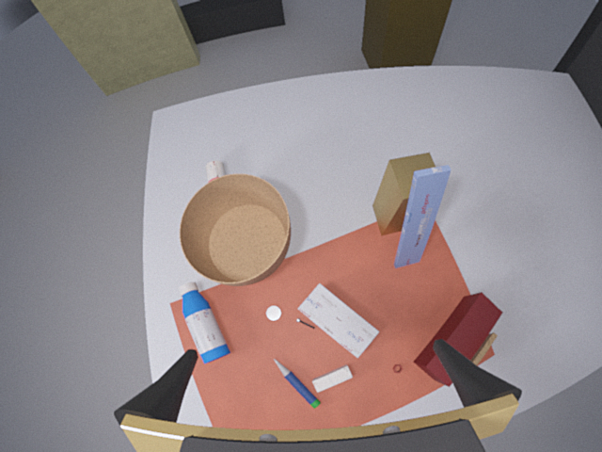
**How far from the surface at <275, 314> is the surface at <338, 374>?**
0.129 m

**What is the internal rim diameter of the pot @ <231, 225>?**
0.155 m

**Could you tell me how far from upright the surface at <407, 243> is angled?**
18°

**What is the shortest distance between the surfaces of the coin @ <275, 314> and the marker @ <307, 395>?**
0.059 m

